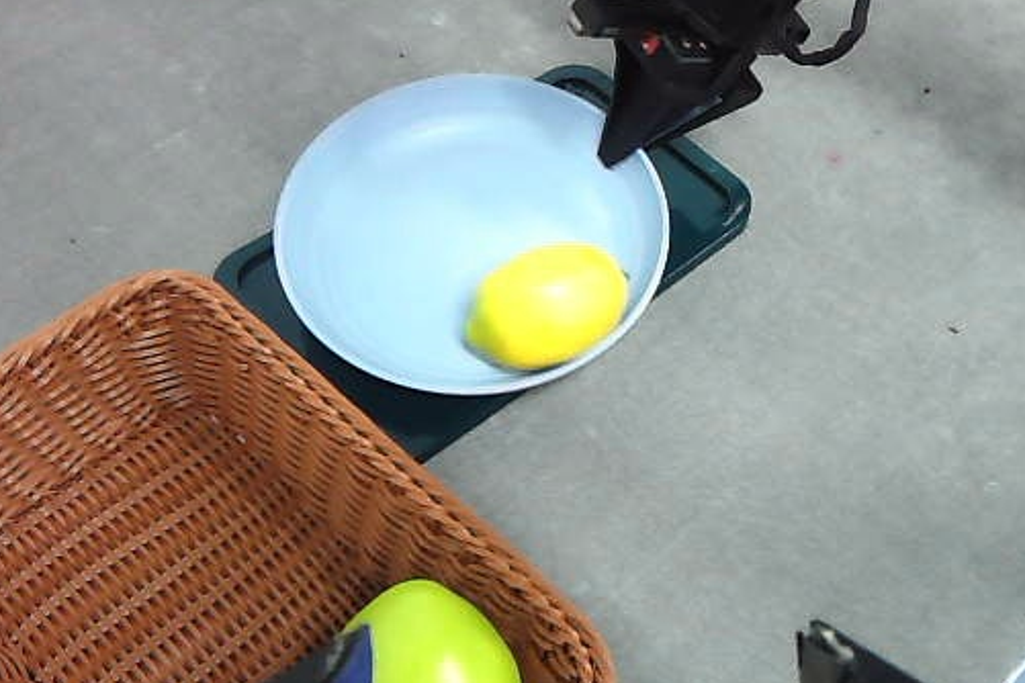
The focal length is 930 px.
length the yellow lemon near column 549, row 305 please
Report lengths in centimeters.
I'd say 8.3 centimetres.
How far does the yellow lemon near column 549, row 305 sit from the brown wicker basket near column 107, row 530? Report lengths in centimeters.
Looks like 22.2 centimetres.
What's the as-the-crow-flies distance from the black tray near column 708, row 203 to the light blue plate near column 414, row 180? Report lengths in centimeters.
approx 16.9 centimetres
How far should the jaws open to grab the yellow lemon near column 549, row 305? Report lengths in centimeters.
I'd say 5.4 centimetres.
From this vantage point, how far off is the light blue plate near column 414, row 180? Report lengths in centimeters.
Maybe 53.1 centimetres.
